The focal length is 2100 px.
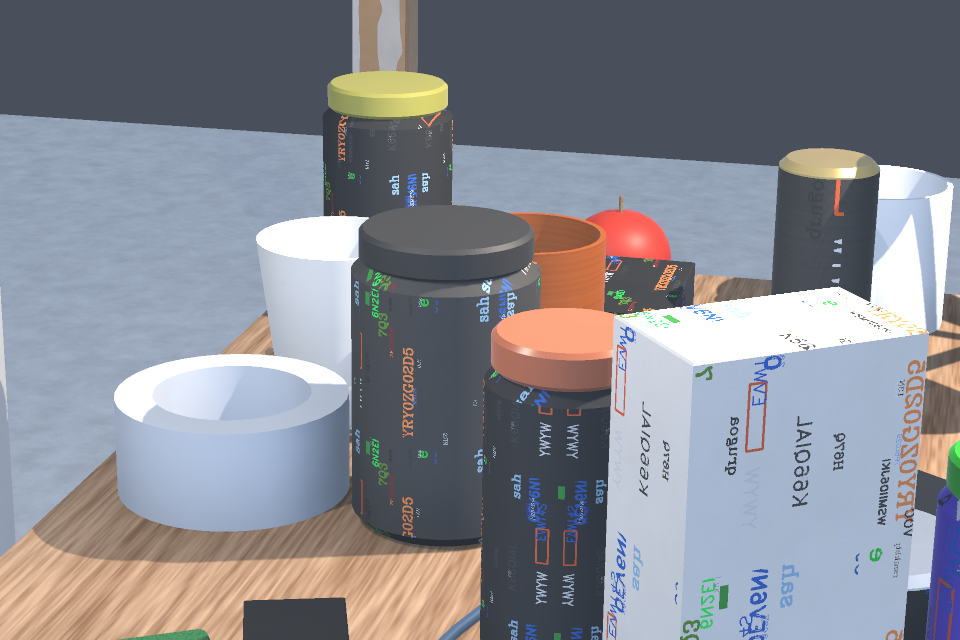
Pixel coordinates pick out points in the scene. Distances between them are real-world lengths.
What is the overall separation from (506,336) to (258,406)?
29.2 cm

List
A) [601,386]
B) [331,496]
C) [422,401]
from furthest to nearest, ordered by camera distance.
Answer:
[331,496] → [422,401] → [601,386]

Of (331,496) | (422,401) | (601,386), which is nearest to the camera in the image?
(601,386)

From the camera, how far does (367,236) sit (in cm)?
93.1

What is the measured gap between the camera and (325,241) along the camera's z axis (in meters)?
1.13

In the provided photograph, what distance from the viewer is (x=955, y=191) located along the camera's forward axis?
5.33 meters

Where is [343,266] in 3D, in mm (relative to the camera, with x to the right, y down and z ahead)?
(-68, -27, 1051)

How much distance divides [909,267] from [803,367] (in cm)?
55.7

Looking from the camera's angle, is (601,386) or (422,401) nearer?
(601,386)

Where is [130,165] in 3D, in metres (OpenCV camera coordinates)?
(-0.912, -0.403, 5.470)

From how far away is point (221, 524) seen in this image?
965 mm

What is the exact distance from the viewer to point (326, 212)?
1.25 m

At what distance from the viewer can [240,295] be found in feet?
14.48

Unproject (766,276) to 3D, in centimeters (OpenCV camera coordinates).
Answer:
(62.8, -9.5, 459.8)

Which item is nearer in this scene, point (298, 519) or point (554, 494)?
point (554, 494)

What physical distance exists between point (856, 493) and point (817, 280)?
15.46 inches

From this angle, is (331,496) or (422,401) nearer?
(422,401)

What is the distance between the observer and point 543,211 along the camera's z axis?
5.09 meters

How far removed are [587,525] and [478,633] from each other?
0.367 feet

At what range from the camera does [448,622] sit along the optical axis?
2.890 ft

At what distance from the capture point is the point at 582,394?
2.526ft

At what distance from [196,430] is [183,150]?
475.4 centimetres

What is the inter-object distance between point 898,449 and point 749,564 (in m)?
0.07
